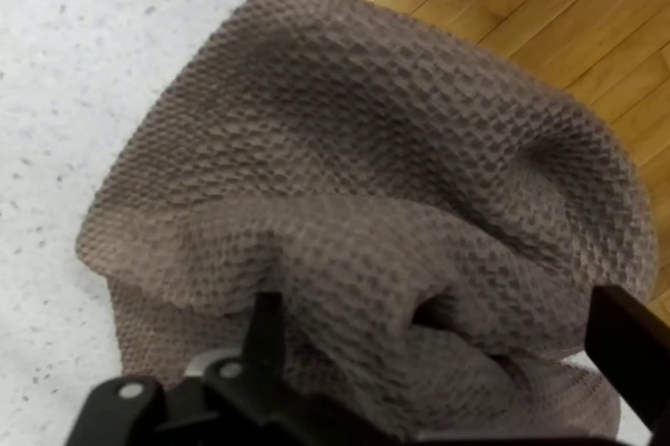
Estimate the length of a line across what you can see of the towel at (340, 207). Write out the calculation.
Real size ≈ 16.9 cm
Edge pixels: (122, 152), (651, 286)
Size in pixels = √((651 − 122)² + (286 − 152)²) = 546 px
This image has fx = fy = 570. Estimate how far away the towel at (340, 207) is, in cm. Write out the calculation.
Depth = focal length × real size ÷ size in pixels = 570 × 16.9 ÷ 546 = 17.6 cm
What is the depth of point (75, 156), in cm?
18.7
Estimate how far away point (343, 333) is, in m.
0.143
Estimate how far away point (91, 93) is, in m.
0.180
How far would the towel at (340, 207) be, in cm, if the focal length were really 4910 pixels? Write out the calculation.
Depth = focal length × real size ÷ size in pixels = 4910 × 16.9 ÷ 546 = 152.0 cm
